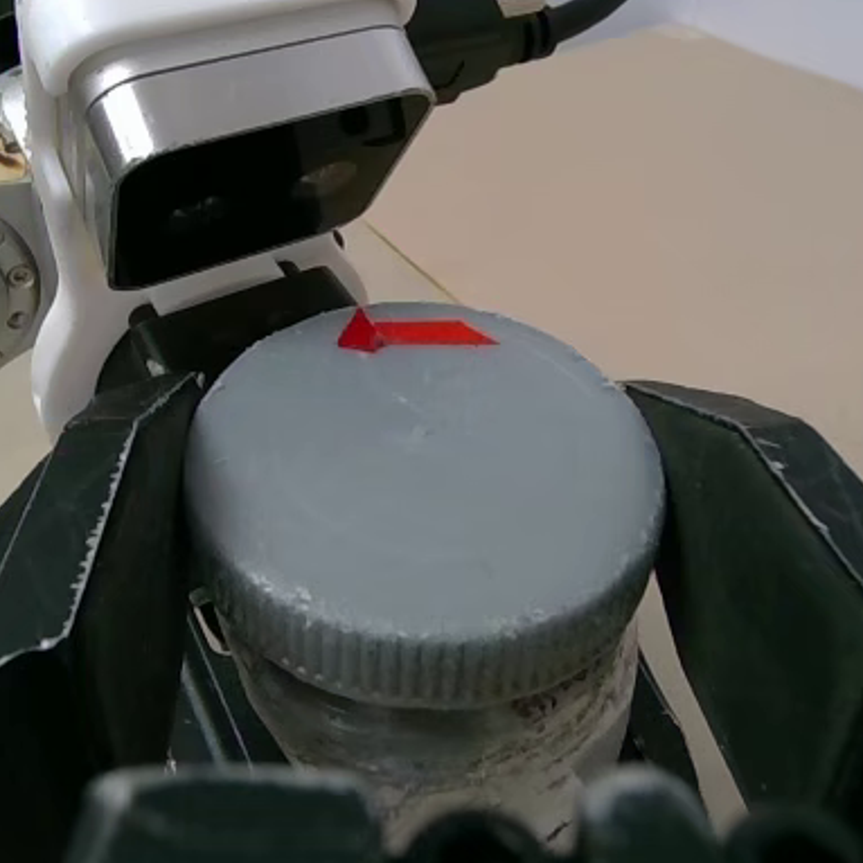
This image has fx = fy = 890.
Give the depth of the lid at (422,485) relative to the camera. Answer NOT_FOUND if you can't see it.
It's about 85 mm away.
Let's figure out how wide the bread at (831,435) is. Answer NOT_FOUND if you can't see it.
NOT_FOUND
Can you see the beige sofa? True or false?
False
